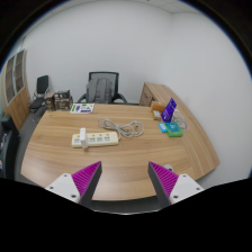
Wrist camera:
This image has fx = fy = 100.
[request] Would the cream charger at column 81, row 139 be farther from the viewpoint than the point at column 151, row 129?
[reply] No.
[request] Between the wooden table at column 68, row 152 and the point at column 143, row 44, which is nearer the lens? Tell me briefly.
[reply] the wooden table at column 68, row 152
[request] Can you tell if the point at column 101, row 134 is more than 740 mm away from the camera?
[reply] No.
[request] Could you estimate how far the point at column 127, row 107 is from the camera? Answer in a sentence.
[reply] Its depth is about 853 mm.
